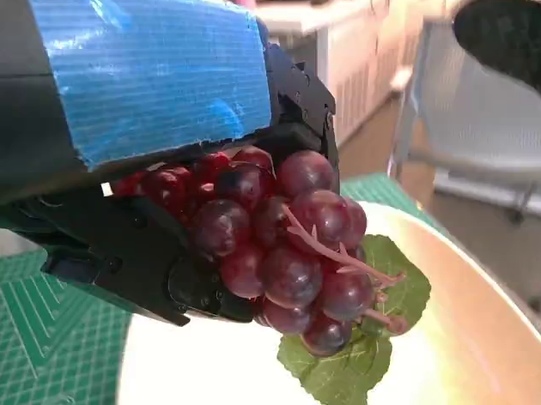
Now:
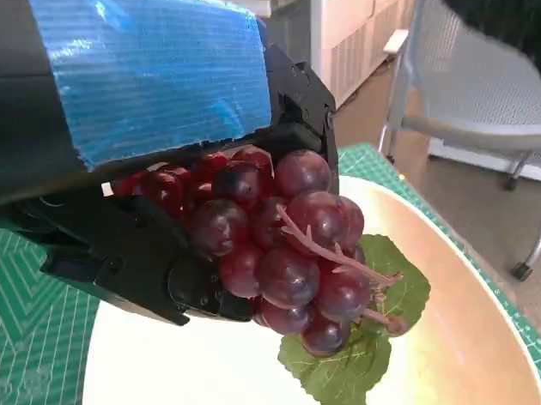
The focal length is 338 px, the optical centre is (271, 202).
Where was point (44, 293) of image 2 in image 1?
[66, 316]
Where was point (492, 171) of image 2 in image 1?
[498, 206]
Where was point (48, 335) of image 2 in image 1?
[71, 359]
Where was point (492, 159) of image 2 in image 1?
[497, 193]
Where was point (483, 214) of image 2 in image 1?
[493, 247]
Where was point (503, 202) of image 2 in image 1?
[512, 235]
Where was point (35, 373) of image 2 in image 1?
[57, 400]
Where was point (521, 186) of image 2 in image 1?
[529, 220]
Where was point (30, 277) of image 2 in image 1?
[52, 300]
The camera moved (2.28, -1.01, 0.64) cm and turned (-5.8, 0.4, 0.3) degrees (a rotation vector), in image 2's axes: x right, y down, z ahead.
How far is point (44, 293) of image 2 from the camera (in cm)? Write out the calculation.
Match in image 1: (66, 316)
Lens distortion: small
With the camera's turn undone = (66, 316) rotated by (5.8, -0.4, -0.3) degrees = (69, 280)
Disparity in x = 69 - 44 = 25 px
Pixels from centre = 69 - 271 = -202 px
Depth = (focal length · move right - pixels from centre · move ahead) / disparity = (338 · 2.28 - (-202) · 0.64) / 25 = (770.64 - (-129.28)) / 25 = 899.92 / 25 = 36.0 cm
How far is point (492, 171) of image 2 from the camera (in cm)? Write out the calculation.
Match in image 1: (498, 206)
Lens distortion: small
With the camera's turn undone = (498, 206) rotated by (5.8, -0.4, -0.3) degrees = (495, 171)
Disparity in x = 495 - 492 = 3 px, too small to triangulate
Depth by eye ≈ 155.5 cm
